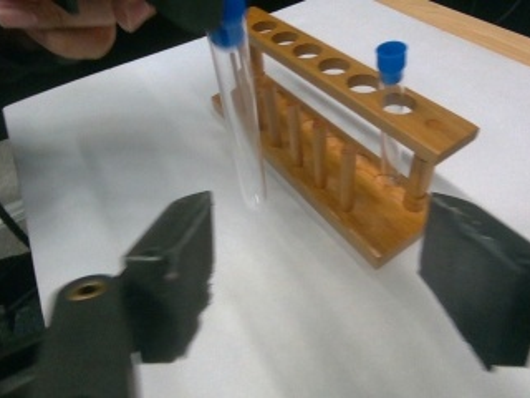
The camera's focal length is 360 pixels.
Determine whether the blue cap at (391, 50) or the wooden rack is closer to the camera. the blue cap
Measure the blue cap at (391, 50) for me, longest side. My estimate is 21 mm.
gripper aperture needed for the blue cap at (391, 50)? Somewhere near 14 mm.
